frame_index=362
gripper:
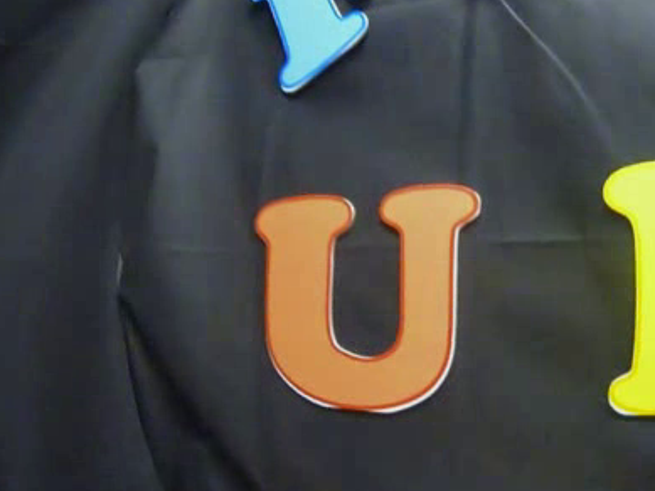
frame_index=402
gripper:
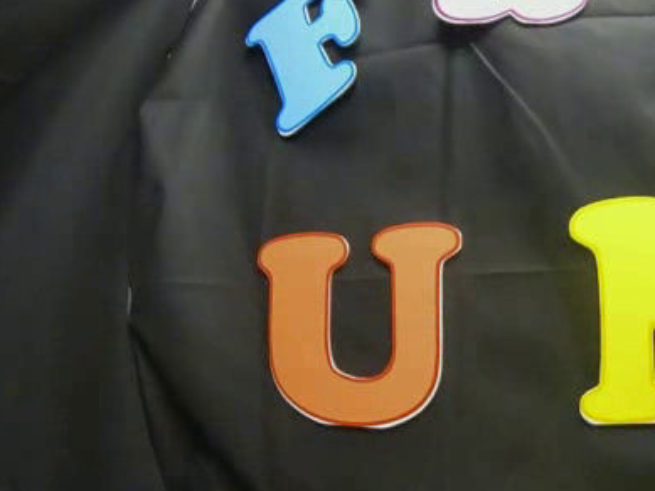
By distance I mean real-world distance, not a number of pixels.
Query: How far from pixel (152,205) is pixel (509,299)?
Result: approximately 61.9 cm
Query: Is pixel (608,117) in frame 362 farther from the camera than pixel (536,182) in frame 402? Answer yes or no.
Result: no
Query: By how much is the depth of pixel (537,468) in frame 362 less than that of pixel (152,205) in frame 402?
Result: 41.5 cm
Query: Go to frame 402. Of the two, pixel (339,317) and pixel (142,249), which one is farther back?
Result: pixel (142,249)
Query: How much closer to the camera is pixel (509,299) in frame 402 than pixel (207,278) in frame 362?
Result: 19.3 cm
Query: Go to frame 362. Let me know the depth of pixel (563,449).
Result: approximately 44.8 cm
